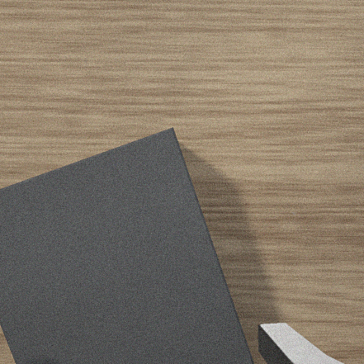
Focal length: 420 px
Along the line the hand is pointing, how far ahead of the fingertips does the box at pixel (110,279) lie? 1.4 cm
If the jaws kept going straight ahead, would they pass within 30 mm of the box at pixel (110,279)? Yes
